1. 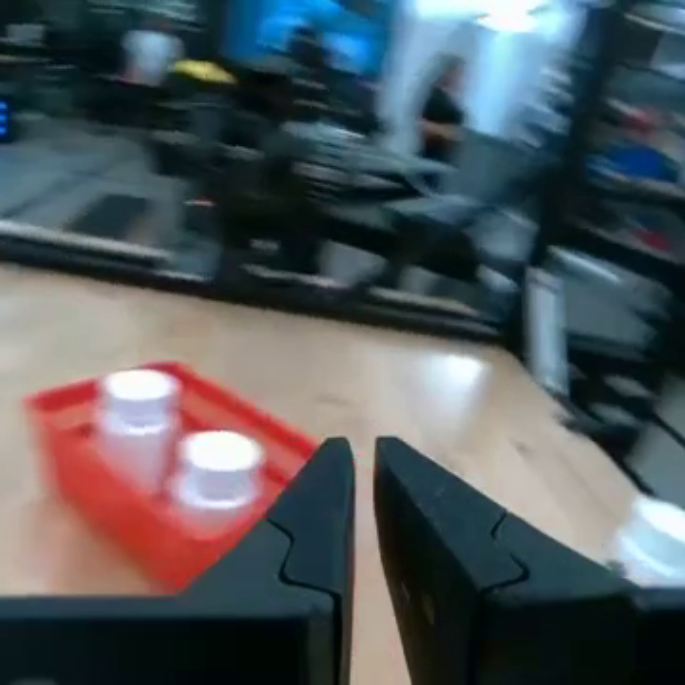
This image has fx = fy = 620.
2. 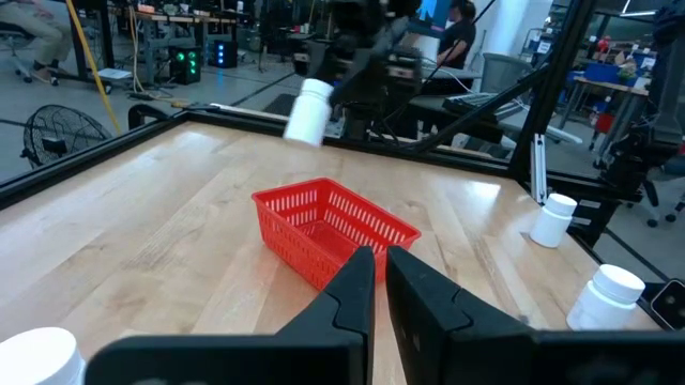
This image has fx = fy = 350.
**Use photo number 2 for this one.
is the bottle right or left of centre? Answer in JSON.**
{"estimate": "right"}

